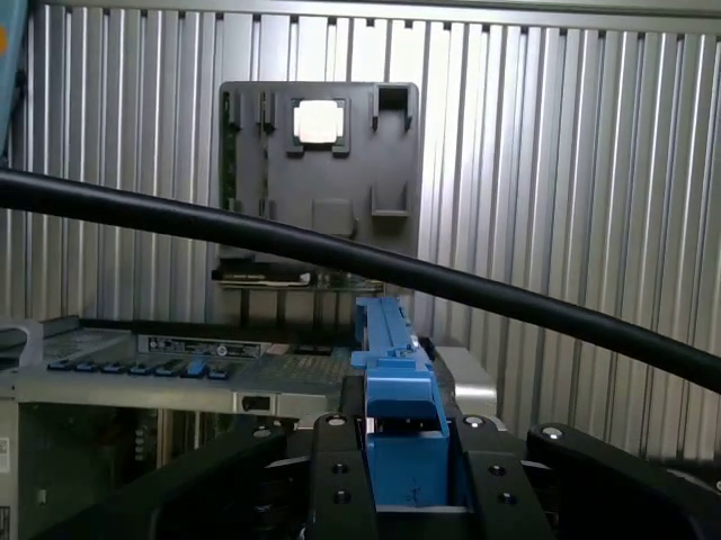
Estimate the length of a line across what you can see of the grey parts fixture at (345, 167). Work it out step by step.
Actual size ≈ 20.3 cm
Edge pixels: (220, 166), (420, 169)
Size in the image = √((420 - 220)² + (169 - 166)²) = 200 px
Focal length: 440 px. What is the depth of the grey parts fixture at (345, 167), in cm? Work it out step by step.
Depth = focal length × actual size / size in the image = 440 × 20.3 / 200 = 44.7 cm
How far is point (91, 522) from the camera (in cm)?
7.2
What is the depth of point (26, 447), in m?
0.327
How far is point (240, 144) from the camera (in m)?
0.460
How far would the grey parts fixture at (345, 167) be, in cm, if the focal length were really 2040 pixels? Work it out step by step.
Depth = focal length × actual size / size in the image = 2040 × 20.3 / 200 = 207.1 cm
